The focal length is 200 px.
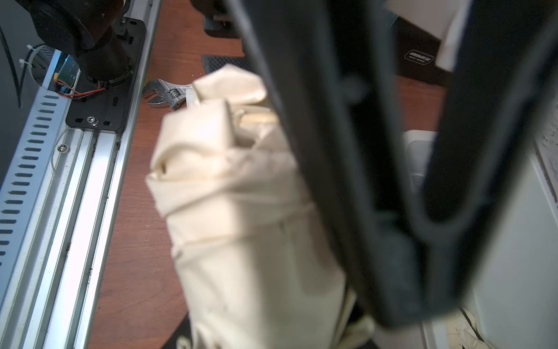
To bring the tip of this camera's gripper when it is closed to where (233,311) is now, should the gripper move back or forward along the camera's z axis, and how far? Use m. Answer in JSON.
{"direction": "back", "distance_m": 0.039}

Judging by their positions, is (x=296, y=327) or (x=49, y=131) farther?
(x=49, y=131)

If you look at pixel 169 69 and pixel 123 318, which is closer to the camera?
pixel 123 318

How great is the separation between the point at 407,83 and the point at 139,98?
525mm

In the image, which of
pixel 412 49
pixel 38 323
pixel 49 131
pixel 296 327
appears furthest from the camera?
pixel 412 49

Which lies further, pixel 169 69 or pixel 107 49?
pixel 169 69

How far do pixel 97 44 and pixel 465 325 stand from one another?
0.636m

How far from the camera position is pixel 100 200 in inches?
10.41

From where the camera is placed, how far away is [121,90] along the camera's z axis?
0.298 meters

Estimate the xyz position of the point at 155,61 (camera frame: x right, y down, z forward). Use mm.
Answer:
(-191, -173, 331)

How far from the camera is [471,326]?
0.292 metres

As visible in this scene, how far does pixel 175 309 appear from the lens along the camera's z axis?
0.251 meters

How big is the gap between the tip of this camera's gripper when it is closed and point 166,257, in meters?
0.225

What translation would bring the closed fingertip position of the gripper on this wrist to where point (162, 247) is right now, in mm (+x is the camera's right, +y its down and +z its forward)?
(-145, 46, 170)

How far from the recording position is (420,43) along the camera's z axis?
37.0cm

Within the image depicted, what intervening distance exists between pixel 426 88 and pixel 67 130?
0.667 meters

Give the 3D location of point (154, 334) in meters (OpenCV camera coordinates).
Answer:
(-0.141, 0.188, 0.240)

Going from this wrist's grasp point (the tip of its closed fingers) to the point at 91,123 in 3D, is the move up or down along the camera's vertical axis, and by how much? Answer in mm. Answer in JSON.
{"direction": "up", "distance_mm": 113}

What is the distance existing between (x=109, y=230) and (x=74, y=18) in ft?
0.750

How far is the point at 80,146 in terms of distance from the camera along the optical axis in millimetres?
275

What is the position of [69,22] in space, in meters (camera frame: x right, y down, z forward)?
(-0.214, -0.149, 0.210)

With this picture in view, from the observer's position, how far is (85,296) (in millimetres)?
238

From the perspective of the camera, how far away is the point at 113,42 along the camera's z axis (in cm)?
26.8

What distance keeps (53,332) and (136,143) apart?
0.750 ft

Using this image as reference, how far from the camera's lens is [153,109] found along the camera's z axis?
0.309m

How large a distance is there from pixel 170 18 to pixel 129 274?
0.399 meters

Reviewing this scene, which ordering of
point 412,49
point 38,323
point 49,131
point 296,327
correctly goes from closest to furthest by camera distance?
1. point 296,327
2. point 38,323
3. point 49,131
4. point 412,49
